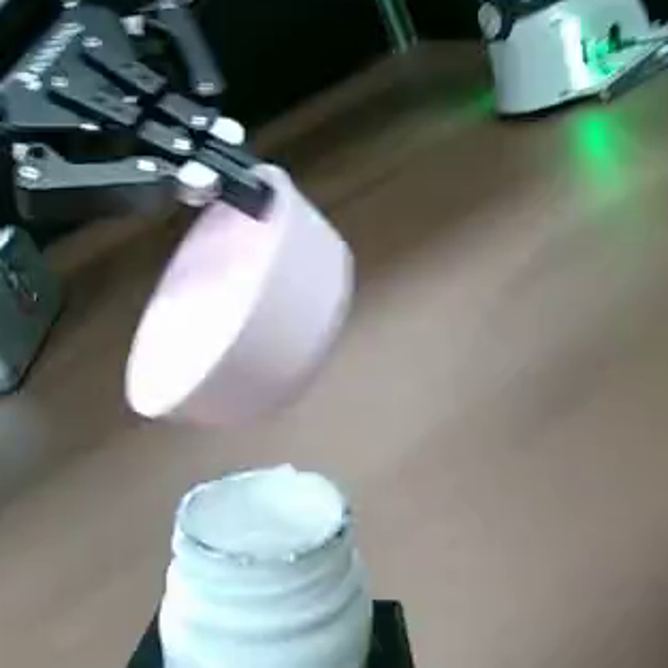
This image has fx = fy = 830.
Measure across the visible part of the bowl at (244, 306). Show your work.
Real span ≈ 10.2 cm
Edges: (191, 421), (304, 194)
Span in pixels = sqrt((304 - 191)^2 + (421 - 194)^2) = 254 px
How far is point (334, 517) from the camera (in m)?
0.12
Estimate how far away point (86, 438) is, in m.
0.77
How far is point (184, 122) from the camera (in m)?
0.34
